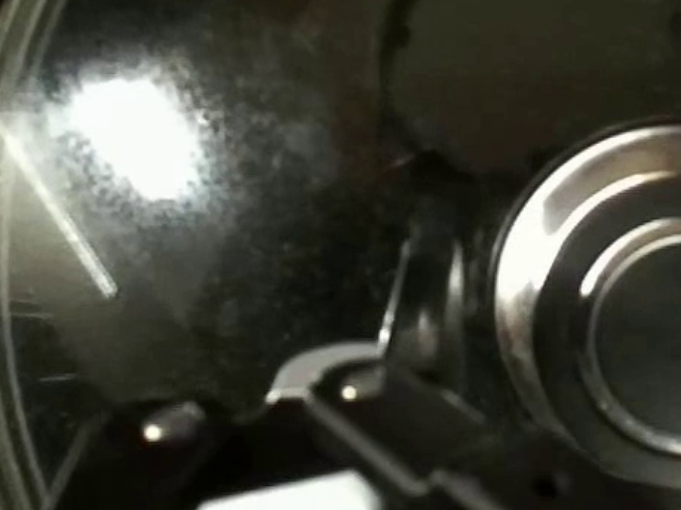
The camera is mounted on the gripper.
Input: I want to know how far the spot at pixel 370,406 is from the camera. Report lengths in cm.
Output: 11.4 cm
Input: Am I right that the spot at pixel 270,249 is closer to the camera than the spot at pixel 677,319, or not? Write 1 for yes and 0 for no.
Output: 0
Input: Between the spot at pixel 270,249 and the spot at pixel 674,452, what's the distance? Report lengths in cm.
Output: 9.4 cm
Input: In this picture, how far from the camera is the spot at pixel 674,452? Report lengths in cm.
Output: 16.4 cm
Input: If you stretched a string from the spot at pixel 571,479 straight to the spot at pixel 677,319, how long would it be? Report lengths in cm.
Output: 7.6 cm
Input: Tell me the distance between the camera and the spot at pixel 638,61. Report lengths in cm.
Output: 21.3 cm
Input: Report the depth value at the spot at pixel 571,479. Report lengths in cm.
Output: 9.1 cm
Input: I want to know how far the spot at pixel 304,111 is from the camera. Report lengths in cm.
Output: 22.1 cm
